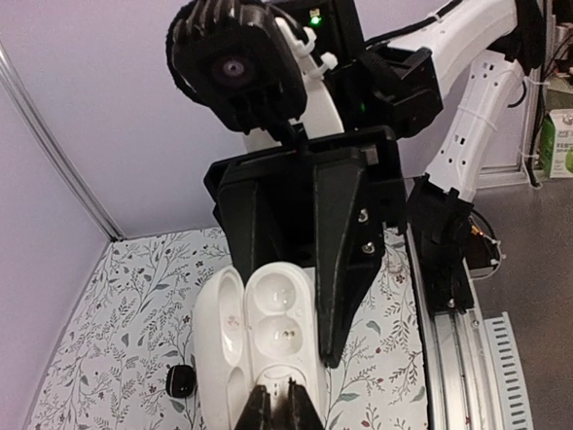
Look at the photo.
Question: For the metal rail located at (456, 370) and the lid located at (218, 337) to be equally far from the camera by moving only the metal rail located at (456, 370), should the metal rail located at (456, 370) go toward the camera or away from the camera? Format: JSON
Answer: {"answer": "toward the camera"}

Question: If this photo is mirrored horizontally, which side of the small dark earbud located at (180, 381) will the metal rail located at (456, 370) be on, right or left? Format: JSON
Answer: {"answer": "left"}

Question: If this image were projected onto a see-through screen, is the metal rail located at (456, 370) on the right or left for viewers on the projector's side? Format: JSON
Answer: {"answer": "right"}

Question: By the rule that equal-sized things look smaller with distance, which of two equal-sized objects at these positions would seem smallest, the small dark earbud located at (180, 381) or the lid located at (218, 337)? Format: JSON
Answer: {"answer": "the small dark earbud"}

